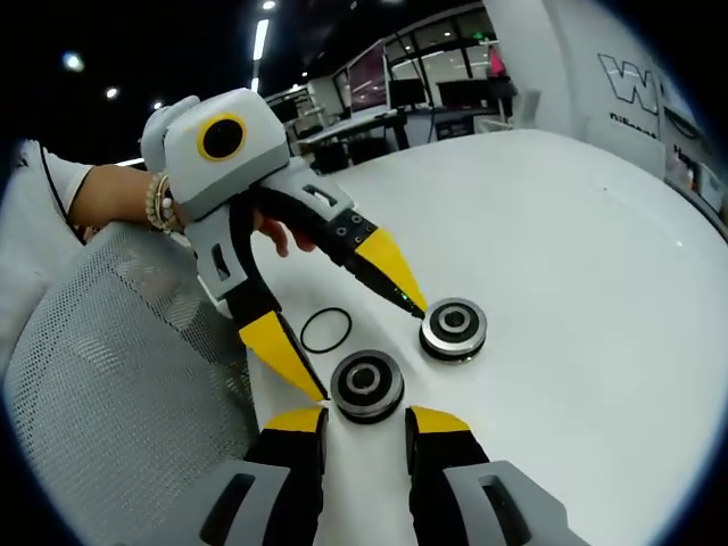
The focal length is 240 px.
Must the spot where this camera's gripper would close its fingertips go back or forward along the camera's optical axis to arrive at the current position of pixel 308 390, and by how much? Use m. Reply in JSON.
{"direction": "back", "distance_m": 0.031}

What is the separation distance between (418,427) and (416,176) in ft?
1.311

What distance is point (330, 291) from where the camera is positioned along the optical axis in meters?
0.217

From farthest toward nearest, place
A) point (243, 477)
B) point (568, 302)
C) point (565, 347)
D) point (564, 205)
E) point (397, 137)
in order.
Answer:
point (397, 137) > point (564, 205) > point (568, 302) > point (565, 347) > point (243, 477)

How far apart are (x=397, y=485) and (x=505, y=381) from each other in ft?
0.279

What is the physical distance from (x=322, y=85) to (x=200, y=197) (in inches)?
219.98

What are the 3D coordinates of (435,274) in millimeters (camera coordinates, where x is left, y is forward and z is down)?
(-58, 199, -13)

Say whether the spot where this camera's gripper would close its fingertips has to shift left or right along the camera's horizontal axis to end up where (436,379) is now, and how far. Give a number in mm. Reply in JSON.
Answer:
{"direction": "right", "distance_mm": 38}

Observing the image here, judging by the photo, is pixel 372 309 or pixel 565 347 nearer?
pixel 565 347

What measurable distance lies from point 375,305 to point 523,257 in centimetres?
14.2

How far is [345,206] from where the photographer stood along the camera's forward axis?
4.97 inches

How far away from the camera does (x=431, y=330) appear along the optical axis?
0.140m

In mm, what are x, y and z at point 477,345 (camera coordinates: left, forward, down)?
(-63, 125, 32)

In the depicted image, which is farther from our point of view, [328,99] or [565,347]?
[328,99]

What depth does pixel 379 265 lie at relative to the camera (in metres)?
0.115

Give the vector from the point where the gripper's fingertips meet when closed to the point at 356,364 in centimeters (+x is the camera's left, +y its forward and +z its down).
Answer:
(1.0, 0.9, -1.9)

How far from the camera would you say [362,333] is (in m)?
0.174

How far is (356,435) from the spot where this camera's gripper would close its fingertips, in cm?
2.4

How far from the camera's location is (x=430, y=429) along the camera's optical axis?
7.3 centimetres

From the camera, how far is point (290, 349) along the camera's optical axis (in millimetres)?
97

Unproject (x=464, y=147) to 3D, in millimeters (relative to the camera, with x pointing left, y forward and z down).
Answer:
(-248, 496, -362)

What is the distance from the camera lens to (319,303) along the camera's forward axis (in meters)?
0.210

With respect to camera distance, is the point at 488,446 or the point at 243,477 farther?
the point at 488,446

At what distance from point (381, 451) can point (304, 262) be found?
0.211 m

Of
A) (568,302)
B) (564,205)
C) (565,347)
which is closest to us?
(565,347)

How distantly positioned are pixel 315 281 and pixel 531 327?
0.637 ft

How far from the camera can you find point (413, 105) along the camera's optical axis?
81.70 inches
